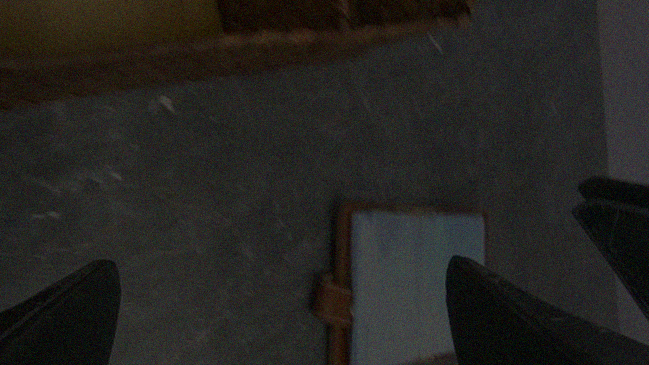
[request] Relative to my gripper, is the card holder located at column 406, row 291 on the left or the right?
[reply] Right
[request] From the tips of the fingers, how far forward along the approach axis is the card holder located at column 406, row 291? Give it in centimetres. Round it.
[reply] ~10 centimetres
